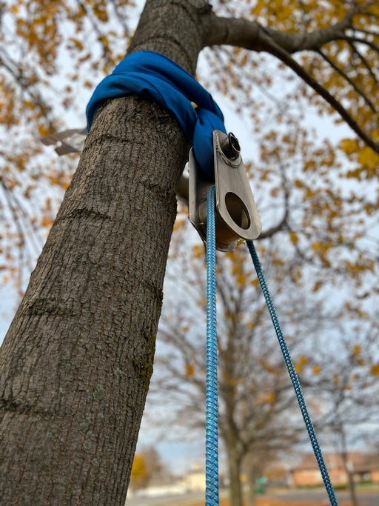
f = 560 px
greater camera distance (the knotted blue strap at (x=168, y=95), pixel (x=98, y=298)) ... knotted blue strap at (x=168, y=95)
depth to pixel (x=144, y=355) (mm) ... 682
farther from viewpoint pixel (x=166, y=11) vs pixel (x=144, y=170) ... pixel (x=166, y=11)
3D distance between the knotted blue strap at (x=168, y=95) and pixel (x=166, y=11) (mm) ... 309
